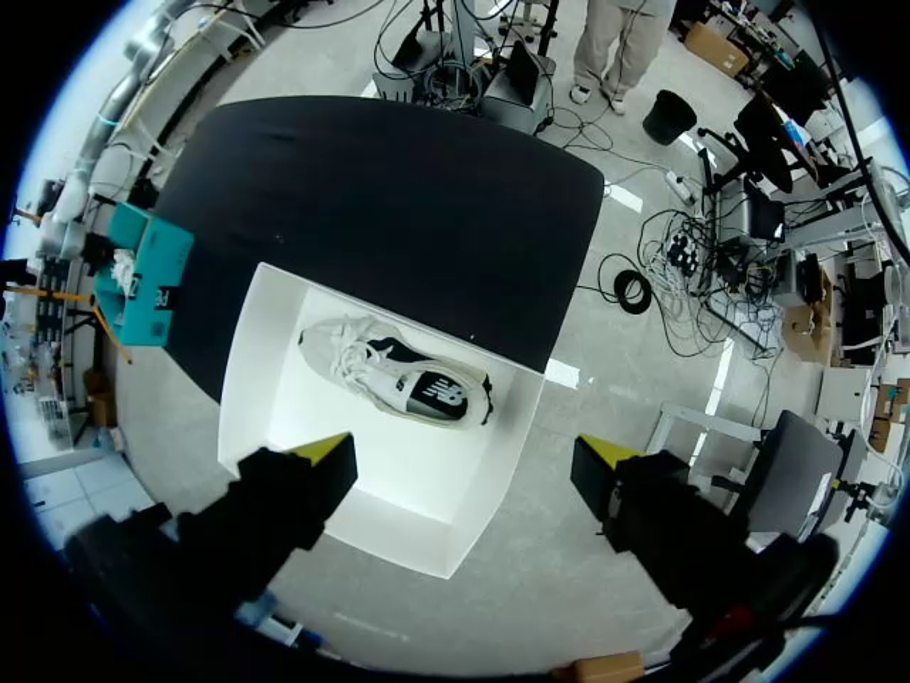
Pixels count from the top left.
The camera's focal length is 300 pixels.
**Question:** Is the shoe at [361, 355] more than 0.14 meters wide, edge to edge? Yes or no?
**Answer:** no

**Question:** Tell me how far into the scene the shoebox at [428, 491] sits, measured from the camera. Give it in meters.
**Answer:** Roughly 0.442 meters from the viewpoint.

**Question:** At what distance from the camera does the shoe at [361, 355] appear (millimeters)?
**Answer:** 373 millimeters.

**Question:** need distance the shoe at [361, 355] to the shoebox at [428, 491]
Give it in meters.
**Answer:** Close to 0.251 meters.

